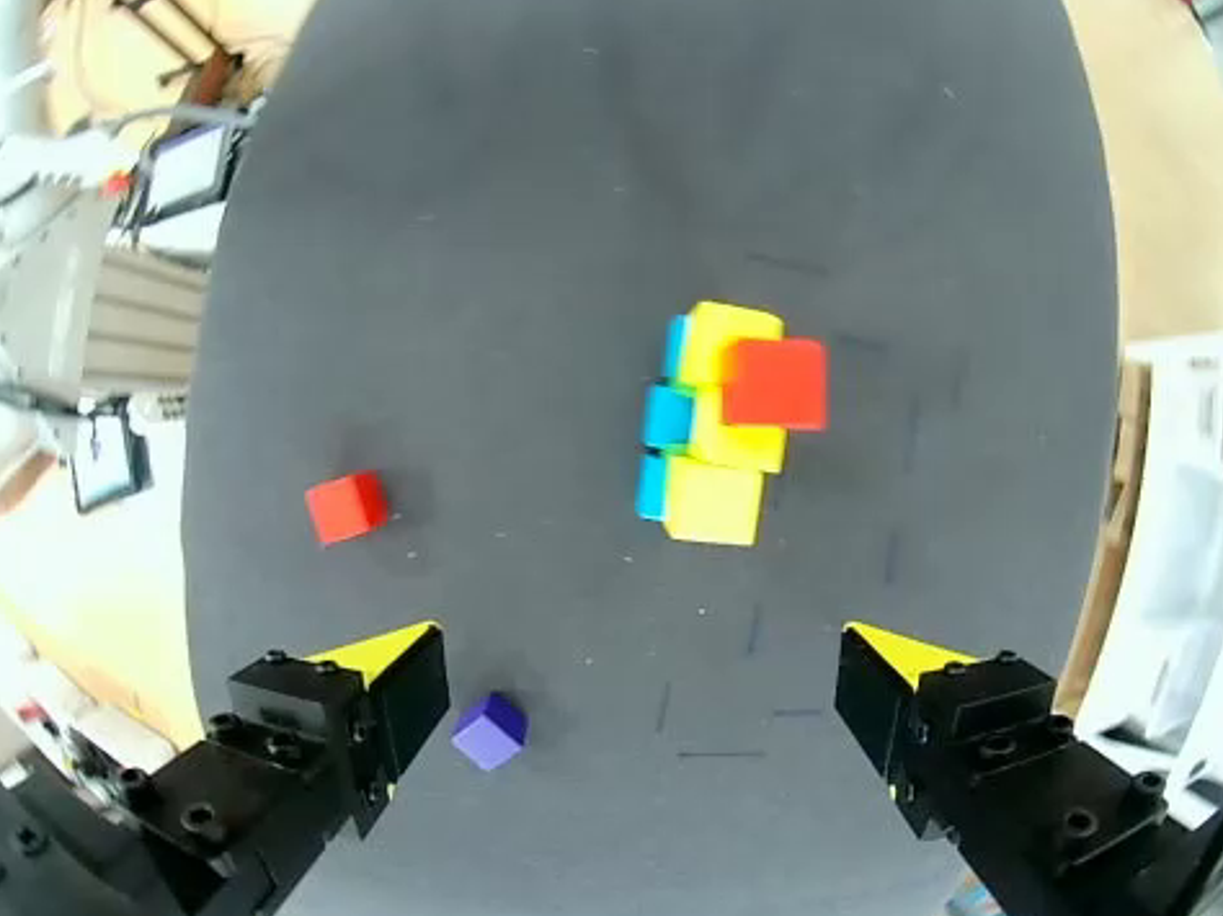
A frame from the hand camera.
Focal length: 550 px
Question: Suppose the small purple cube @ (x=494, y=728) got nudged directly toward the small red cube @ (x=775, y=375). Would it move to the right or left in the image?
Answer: right

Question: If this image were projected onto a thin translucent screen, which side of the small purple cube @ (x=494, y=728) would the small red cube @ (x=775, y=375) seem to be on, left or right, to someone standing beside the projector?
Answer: right

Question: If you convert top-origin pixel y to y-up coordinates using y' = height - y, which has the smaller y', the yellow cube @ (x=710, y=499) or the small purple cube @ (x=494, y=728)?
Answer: the small purple cube

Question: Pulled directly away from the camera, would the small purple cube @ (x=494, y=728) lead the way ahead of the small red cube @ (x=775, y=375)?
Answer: yes

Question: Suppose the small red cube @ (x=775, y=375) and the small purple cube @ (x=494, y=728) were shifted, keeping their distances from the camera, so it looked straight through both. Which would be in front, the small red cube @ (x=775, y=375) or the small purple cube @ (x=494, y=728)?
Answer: the small red cube

